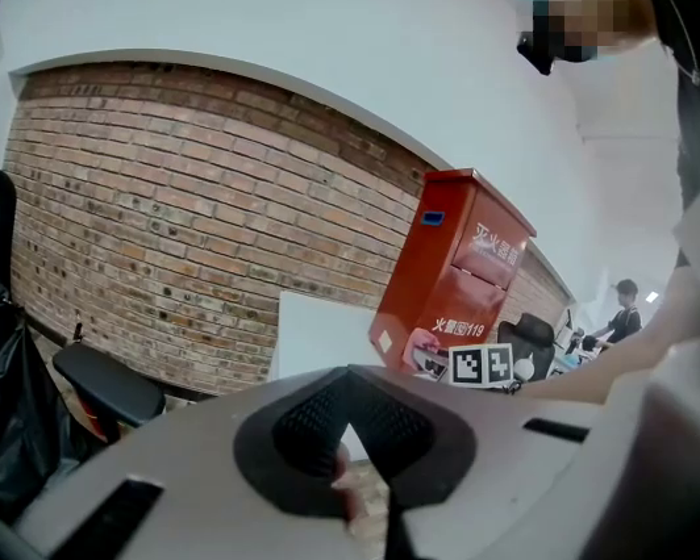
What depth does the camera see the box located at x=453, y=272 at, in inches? ~17.1 in
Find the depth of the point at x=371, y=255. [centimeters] ~82.5 cm
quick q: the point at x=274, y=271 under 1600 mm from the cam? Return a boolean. true
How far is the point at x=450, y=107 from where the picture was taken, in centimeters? ~56.1 cm
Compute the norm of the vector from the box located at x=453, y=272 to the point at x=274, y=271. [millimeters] ~599 mm
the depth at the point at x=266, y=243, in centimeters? ~68.0 cm
